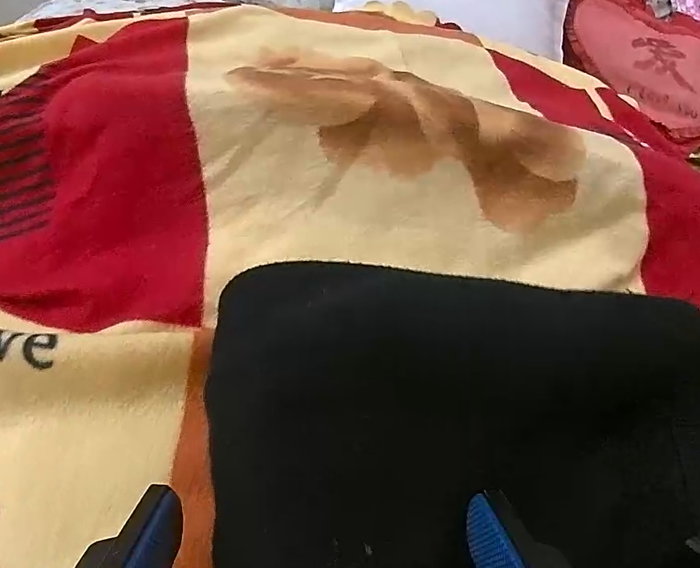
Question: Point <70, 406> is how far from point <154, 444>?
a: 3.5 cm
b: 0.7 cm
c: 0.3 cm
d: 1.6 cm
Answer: a

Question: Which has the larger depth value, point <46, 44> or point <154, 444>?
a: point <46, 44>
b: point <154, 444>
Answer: a

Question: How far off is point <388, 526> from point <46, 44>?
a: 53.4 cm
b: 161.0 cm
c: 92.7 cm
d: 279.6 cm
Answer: a

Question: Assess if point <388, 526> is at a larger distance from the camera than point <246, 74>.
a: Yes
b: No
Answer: b

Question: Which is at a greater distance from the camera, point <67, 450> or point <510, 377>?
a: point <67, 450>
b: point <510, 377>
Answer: a

